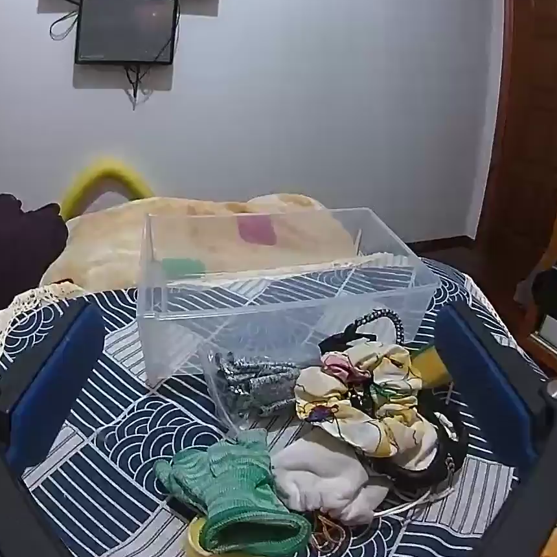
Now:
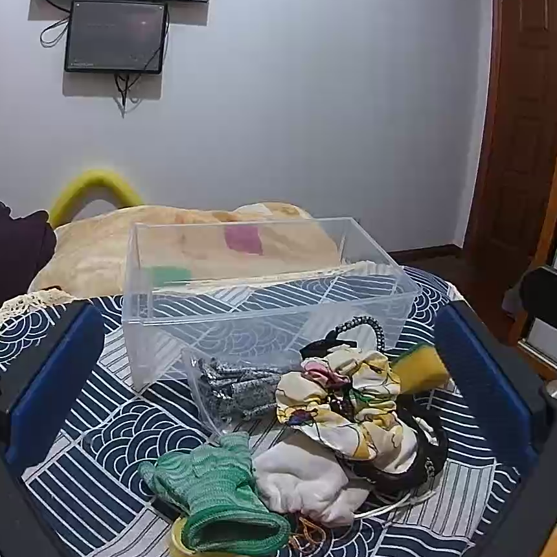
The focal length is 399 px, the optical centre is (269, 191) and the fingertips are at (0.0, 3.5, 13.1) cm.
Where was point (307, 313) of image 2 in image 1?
[324, 306]
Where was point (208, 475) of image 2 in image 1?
[226, 474]
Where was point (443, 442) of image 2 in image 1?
[463, 437]
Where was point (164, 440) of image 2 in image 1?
[180, 437]
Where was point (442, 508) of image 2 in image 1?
[460, 506]
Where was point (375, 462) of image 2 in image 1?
[396, 459]
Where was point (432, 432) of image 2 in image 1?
[452, 427]
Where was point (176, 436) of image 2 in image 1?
[192, 433]
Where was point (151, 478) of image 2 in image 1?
[166, 477]
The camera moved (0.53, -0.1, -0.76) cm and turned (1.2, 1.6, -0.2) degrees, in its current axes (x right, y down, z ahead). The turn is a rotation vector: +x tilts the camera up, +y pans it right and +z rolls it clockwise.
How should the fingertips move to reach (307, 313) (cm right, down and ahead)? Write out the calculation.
Match in image 1: (324, 306)
Lens distortion: small
Corrected for the turn = (324, 306) rotated by (-1.2, -1.6, 0.2) degrees = (313, 315)
Shift in x = 313 - 307 = 6 px, too small to triangulate
Depth by eye ≈ 29.7 cm
Right of the camera ≈ 2.9 cm
Down from the camera ≈ 9.5 cm
From the fingertips = (right, down, depth) - fingertips = (2.9, 9.5, 29.7) - (0.0, 3.5, 13.1) = (2.9, 6.0, 16.6) cm
Between the fingers? no
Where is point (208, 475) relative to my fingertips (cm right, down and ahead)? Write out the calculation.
Match in image 1: (226, 474)
Lens distortion: too large to triangulate
Depth by eye ≈ 18.6 cm
Right of the camera ≈ -3.5 cm
Down from the camera ≈ 16.5 cm
From the fingertips = (right, down, depth) - fingertips = (-3.5, 16.5, 18.6) - (0.0, 3.5, 13.1) = (-3.5, 13.0, 5.5) cm
Between the fingers? no
